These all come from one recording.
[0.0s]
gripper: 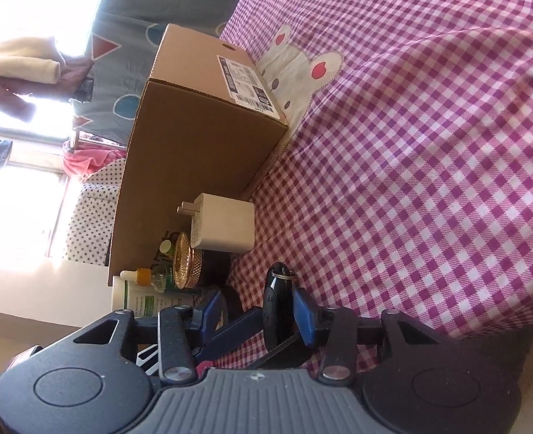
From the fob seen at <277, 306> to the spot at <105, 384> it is 102 millimeters.
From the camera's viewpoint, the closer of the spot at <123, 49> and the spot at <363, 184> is the spot at <363, 184>.
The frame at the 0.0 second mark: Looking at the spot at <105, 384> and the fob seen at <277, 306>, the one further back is the fob seen at <277, 306>.
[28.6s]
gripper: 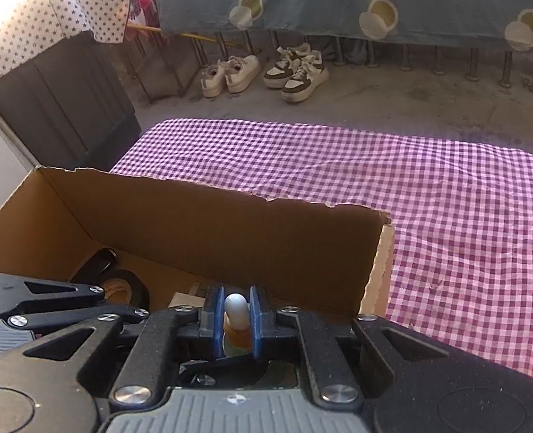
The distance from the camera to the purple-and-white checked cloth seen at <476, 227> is 252 millimeters.
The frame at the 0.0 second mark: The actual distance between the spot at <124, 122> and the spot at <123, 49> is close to 516 millimeters.
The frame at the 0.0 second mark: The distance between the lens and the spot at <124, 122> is 1534 millimeters.
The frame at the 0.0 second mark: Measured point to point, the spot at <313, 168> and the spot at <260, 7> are 271 millimeters apart.
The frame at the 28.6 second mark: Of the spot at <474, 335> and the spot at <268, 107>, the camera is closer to the spot at <474, 335>.
